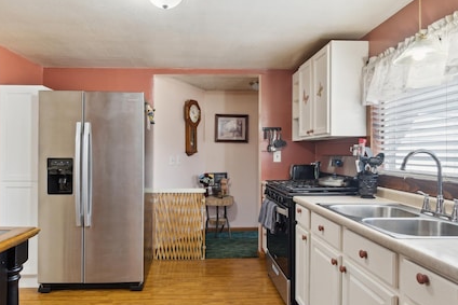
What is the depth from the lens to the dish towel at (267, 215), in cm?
266.6
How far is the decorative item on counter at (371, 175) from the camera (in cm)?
220.7
